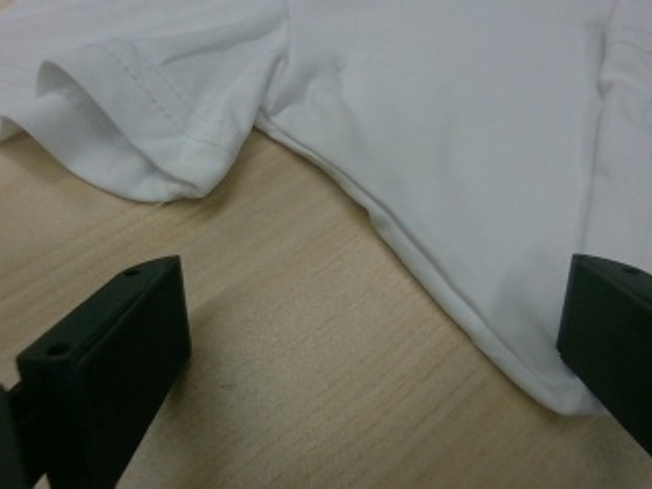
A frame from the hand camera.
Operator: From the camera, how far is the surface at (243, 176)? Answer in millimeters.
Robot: About 132 mm
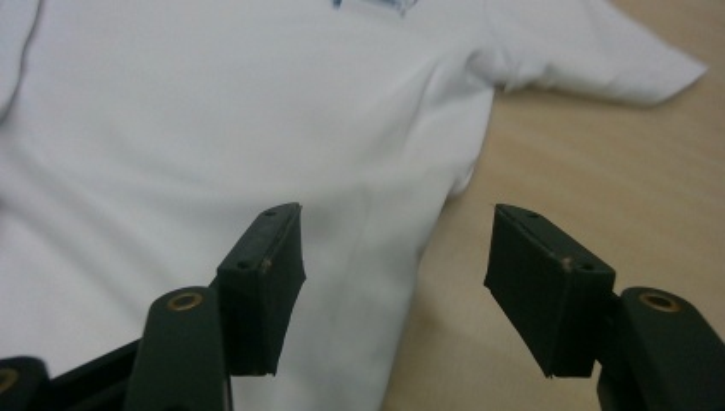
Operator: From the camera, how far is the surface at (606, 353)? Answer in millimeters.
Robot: About 66 mm
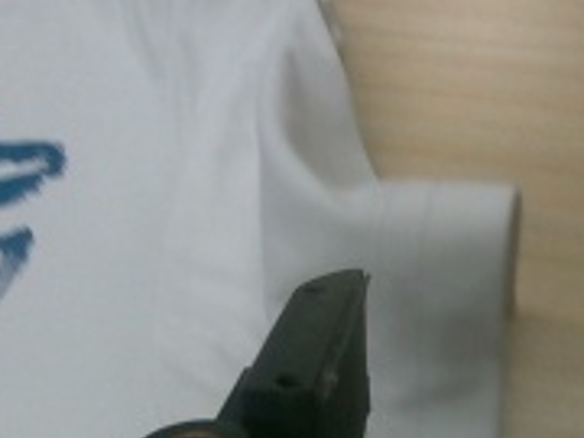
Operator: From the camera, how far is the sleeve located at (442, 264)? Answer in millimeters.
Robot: About 136 mm
